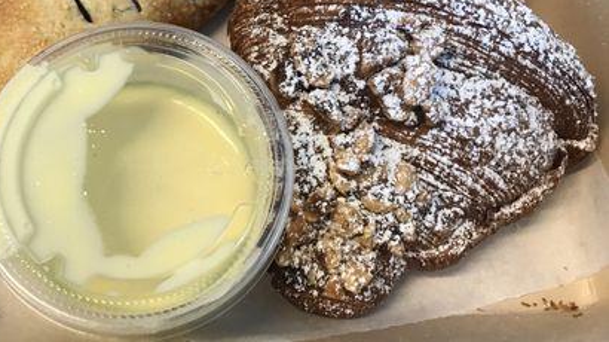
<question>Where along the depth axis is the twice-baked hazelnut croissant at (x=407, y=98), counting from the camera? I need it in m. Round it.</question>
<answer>I'd say 0.33 m.</answer>
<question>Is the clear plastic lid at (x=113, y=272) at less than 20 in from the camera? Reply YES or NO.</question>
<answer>YES.</answer>
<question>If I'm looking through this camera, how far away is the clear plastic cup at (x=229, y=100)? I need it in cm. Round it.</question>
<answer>Close to 33 cm.</answer>
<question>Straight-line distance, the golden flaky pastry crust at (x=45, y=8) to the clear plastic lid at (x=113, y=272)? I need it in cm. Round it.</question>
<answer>Just about 8 cm.</answer>
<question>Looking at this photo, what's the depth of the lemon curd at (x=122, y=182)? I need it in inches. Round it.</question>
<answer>Somewhere near 12 in.</answer>
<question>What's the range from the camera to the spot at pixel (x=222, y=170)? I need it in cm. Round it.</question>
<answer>The spot at pixel (x=222, y=170) sits about 32 cm away.</answer>
